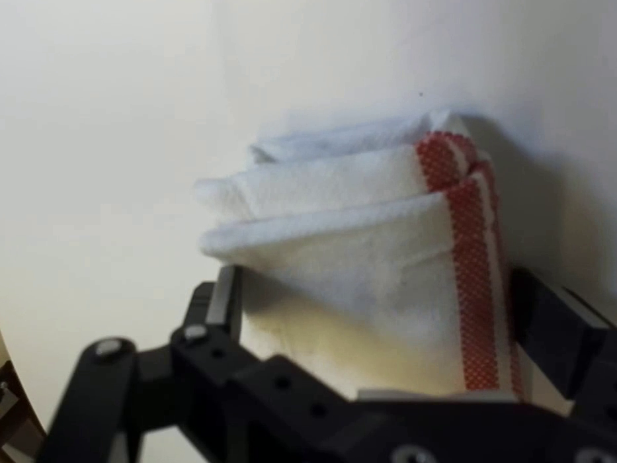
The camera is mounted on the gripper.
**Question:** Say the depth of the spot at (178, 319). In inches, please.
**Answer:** ~10.4 in.

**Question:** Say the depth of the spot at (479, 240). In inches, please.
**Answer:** ~5.5 in.

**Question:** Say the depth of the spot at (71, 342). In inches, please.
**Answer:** ~13.1 in.

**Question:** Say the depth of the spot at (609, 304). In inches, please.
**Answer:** ~6.3 in.

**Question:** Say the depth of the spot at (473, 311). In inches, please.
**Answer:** ~5.8 in.

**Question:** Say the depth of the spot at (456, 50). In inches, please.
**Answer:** ~5.7 in.

